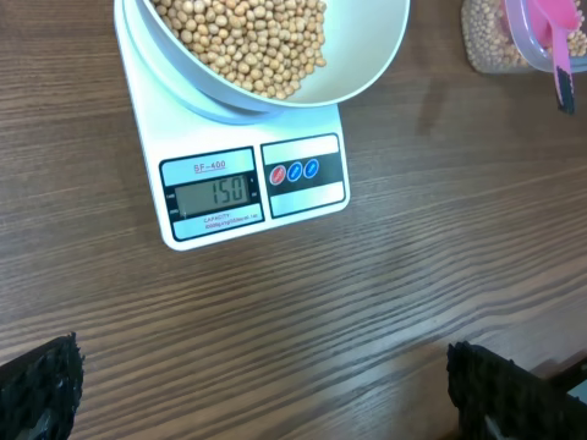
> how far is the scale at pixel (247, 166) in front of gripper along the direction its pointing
200 millimetres
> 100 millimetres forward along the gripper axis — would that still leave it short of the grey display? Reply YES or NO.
YES
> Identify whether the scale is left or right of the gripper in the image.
Left
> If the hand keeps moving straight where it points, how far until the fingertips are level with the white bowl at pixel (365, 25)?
221 millimetres
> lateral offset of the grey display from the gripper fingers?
39 millimetres to the left
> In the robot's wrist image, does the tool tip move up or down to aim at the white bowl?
Up
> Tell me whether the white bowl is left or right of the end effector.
Right
